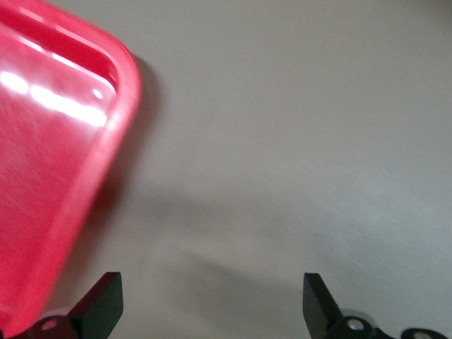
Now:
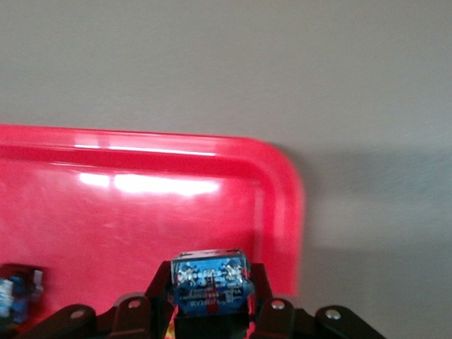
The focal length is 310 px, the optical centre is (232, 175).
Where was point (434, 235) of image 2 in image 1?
[239, 184]
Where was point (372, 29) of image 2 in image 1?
[258, 2]
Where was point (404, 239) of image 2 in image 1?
[216, 179]
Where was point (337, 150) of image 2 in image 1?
[192, 86]
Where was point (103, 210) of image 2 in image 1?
out of view
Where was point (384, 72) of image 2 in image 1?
[253, 41]
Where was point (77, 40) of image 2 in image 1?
out of view
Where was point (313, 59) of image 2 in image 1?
[202, 4]
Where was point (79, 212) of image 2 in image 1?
out of view
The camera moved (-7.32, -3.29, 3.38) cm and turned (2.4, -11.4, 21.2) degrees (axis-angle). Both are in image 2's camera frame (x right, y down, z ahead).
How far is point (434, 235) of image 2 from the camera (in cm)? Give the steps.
Same point in image 1: (239, 184)
Lens distortion: small
Corrected for the turn = (239, 184) rotated by (-2.4, 11.4, -21.2) degrees = (306, 182)
Shift in x = 306 - 434 = -128 px
Pixels from centre = 306 - 232 = 74 px
Depth = (focal length × move right - pixels from centre × move ahead) / shift = (310 × (-7.32) - 74 × 3.38) / (-128) = (-2269.2 - 250.12) / (-128) = -2519.32 / (-128) = 19.7 cm
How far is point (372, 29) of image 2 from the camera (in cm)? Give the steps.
Same point in image 1: (258, 2)
Lens distortion: small
Corrected for the turn = (258, 2) rotated by (-2.4, 11.4, -21.2) degrees = (256, 7)
Shift in x = 256 - 372 = -116 px
Pixels from centre = 256 - 232 = 24 px
Depth = (focal length × move right - pixels from centre × move ahead) / shift = (310 × (-7.32) - 24 × 3.38) / (-116) = (-2269.2 - 81.12) / (-116) = -2350.32 / (-116) = 20.3 cm
